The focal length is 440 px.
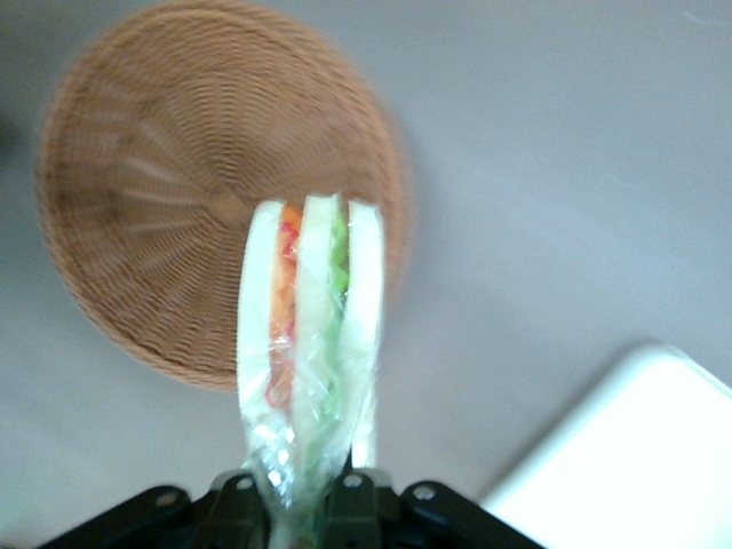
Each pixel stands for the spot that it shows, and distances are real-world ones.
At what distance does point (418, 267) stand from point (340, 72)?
0.545 ft

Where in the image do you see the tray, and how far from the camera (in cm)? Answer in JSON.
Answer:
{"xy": [628, 458], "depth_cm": 40.2}

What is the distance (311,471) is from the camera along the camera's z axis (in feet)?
0.383

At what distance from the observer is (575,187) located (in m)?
0.354

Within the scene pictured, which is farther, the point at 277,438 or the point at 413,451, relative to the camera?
the point at 413,451

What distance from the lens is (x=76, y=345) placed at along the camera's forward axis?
1.456 ft

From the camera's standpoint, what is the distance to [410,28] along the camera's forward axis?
1.116ft

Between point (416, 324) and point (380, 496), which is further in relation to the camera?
point (416, 324)

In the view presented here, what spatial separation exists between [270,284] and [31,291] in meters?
0.431

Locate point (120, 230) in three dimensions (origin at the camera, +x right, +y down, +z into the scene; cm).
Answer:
(-22.2, -4.4, 39.4)

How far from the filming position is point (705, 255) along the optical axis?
355 millimetres

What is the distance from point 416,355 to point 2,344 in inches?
16.64

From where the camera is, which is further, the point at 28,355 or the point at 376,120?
the point at 28,355

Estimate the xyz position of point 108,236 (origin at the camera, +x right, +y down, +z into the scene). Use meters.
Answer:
(-0.231, -0.039, 0.390)

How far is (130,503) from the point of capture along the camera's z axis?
0.103 metres

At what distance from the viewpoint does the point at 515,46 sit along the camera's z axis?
1.099ft

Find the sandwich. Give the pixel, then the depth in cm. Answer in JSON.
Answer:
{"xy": [310, 331], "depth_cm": 12.4}

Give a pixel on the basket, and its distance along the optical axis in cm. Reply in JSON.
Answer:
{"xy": [149, 170], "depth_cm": 38.4}

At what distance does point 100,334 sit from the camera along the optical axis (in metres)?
0.437

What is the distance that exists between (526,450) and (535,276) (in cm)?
16.8
